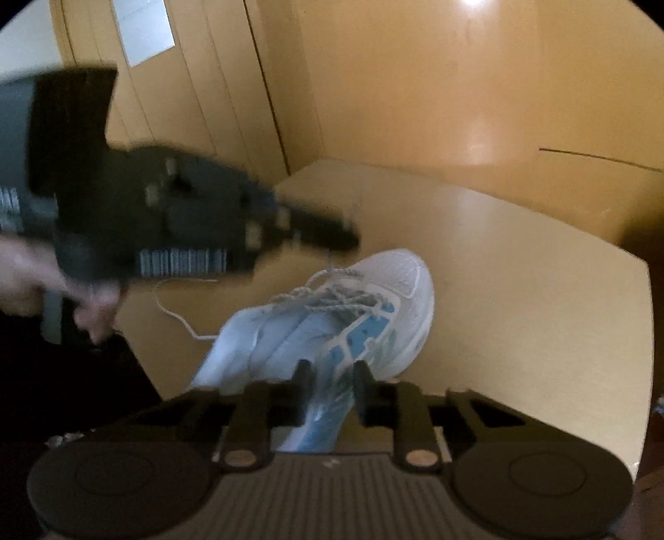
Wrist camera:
Prompt: please estimate depth for the tan tabletop near column 519, row 291
Say it as you would aloud.
Response: Twelve inches

Prompt: Find the distance between point column 487, row 89 and the camera. Say it as you would aloud.
Response: Fifteen inches

Prompt: Which one is more distant from the lens: point column 513, row 62 or point column 107, row 190?
Response: Point column 513, row 62

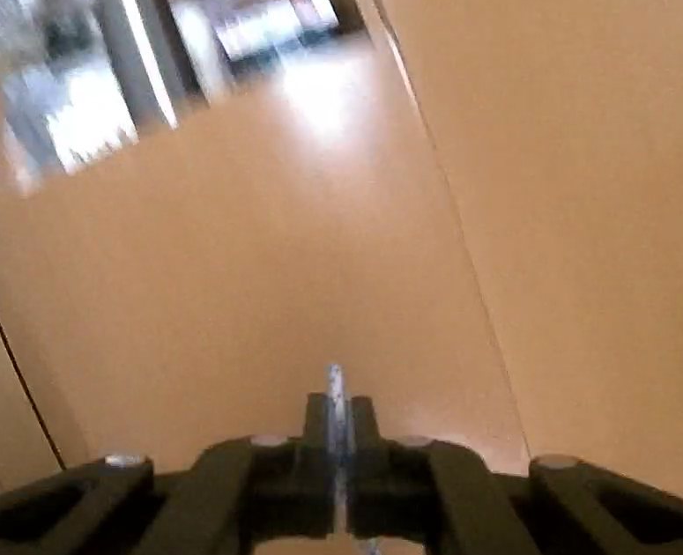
Prompt: please estimate depth for point column 583, row 432
Say it as you would aloud.
Response: Twenty-two inches

Prompt: Find the distance between point column 183, row 305 and the camera. Say it as you would aloud.
Response: Twenty-two inches

